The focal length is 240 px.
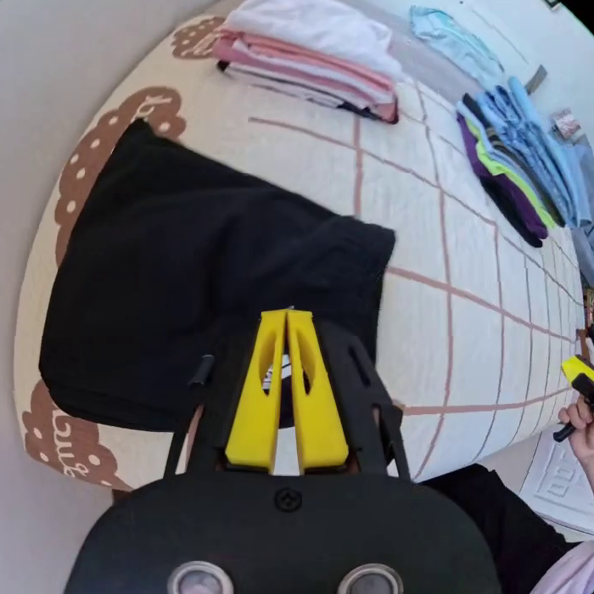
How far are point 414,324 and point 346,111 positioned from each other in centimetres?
37.9

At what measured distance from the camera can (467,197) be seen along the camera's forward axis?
1.327ft

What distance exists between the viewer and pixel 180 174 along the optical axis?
0.255 meters

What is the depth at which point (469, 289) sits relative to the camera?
0.363m

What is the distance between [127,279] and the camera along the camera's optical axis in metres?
0.220

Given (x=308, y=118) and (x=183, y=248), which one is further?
(x=308, y=118)

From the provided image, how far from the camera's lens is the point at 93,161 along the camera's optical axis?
0.708 ft

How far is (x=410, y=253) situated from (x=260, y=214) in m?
0.223

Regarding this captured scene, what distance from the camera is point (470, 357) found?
1.112 feet

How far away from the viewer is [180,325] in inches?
9.11

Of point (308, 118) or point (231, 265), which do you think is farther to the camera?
point (308, 118)

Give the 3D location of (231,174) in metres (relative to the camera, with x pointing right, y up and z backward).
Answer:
(-0.079, 0.153, -0.267)

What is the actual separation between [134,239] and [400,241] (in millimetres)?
350

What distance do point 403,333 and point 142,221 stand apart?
1.181 feet

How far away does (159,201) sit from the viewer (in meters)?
0.243

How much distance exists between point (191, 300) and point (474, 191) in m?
0.594

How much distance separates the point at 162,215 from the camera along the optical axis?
0.786 feet

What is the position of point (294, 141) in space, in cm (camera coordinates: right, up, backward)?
(-0.1, 22.5, -30.4)

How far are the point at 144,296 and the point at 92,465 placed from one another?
22.6cm

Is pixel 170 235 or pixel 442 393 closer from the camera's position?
pixel 170 235

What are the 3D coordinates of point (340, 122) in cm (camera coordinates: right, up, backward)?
(7.8, 29.4, -33.9)
